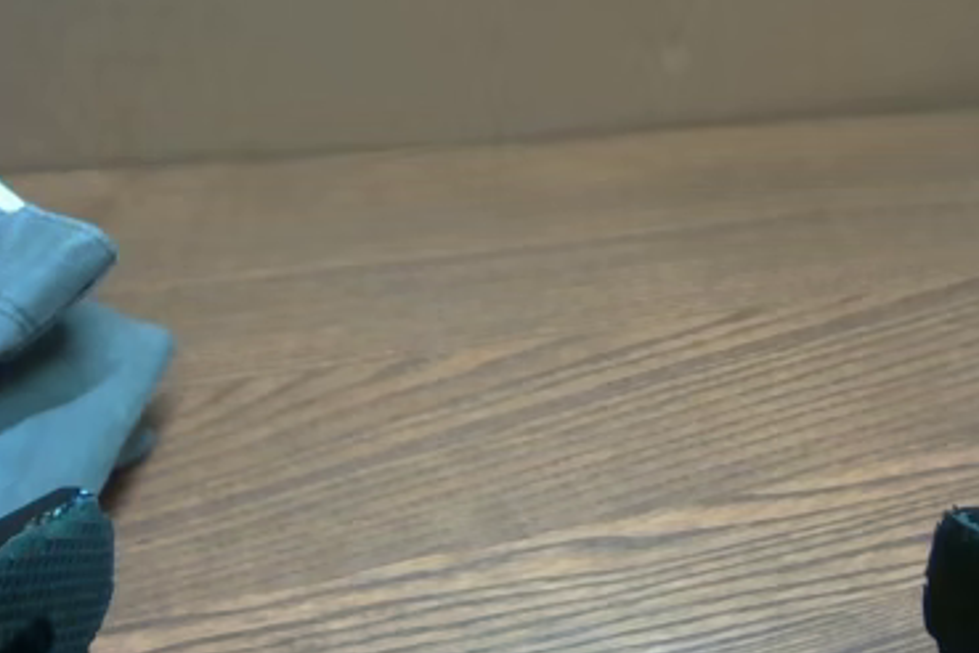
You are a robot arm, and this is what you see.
How far would my fingertips travel in a straight line to get to the grey garment @ <35, 436>? A rough figure will do. Around 25 cm.
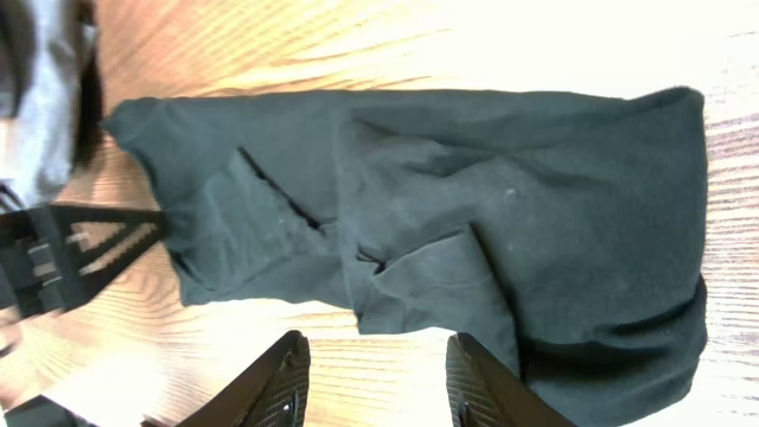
How far would my fingertips travel in a straight line to get to the grey garment @ <49, 40>? A rough figure will do. Around 41 cm.
